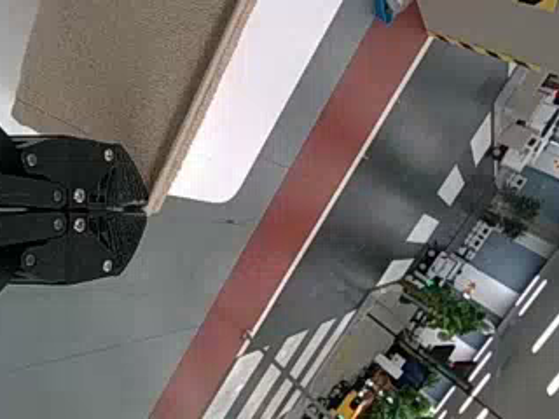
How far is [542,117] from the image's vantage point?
7.105 m

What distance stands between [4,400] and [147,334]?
2.339ft

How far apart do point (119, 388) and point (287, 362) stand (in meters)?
2.961

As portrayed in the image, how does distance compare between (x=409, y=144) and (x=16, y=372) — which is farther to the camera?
(x=409, y=144)

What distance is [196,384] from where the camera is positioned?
3.112 meters

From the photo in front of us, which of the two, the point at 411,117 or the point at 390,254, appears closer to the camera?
the point at 411,117

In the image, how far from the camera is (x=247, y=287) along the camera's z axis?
2818mm

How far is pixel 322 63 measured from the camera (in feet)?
6.693

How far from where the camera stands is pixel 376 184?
12.463 feet

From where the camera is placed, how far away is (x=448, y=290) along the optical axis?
9.068 metres

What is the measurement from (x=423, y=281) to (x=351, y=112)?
7.542 metres

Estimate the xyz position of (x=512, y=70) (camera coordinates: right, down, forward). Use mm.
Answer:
(3513, -2095, 5725)

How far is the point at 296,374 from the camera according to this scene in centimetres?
565.5

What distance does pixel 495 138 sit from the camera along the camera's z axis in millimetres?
7623

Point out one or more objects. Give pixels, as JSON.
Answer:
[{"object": "towel", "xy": [123, 79]}]

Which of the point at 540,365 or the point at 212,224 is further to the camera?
the point at 540,365

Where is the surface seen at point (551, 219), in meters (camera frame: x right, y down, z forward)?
(8.771, 0.311, 12.311)

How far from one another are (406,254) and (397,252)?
2.740 ft
